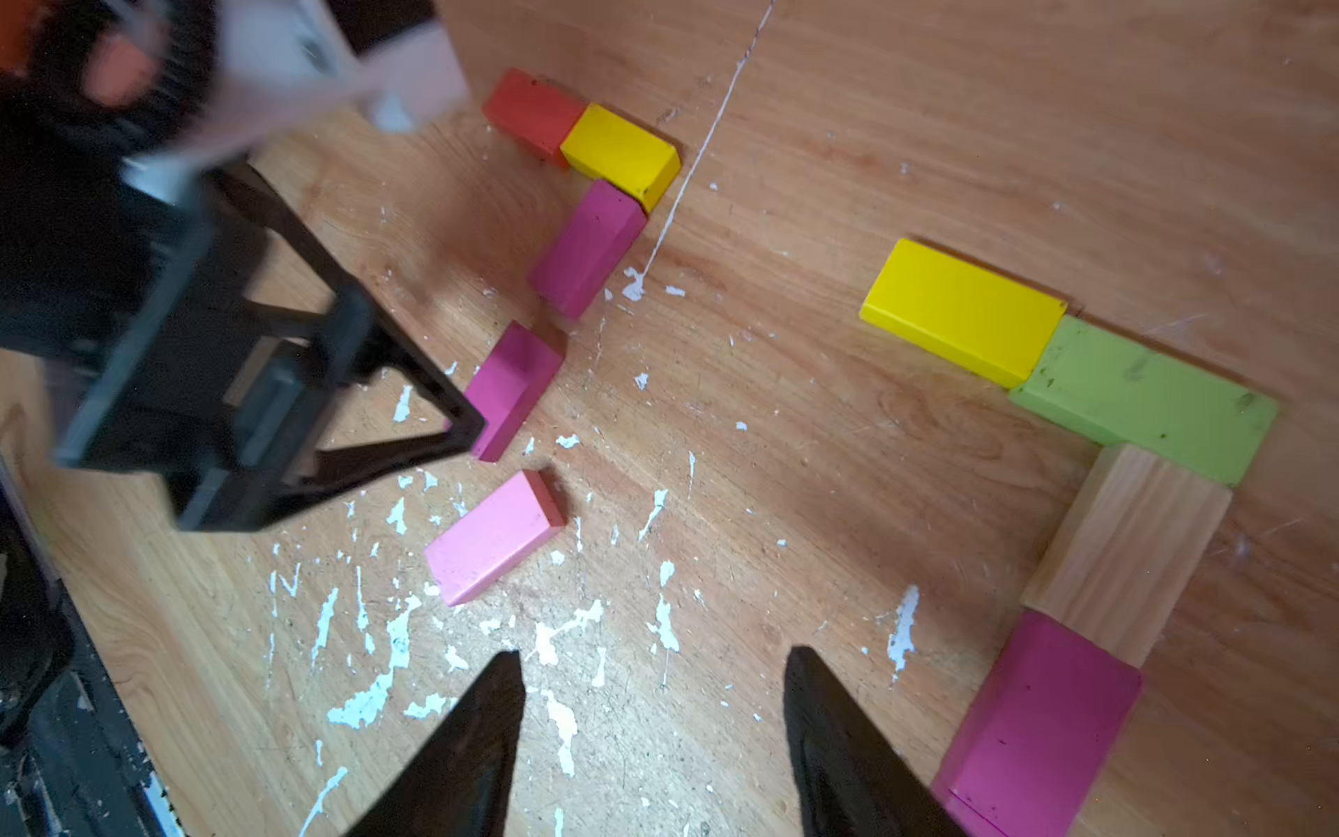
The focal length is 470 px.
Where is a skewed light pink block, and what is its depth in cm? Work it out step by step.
Position in the image: (497, 536)
Opposite edges: (436, 582), (552, 490)
Apparent size = √((552 − 436)² + (582 − 490)²) = 148 px
True size ≈ 6.7 cm
Distance from the camera = focal length × true size ÷ apparent size = 470 × 6.7 ÷ 148 = 21.3 cm
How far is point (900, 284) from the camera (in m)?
0.184
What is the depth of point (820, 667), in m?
0.087
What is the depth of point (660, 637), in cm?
19.8
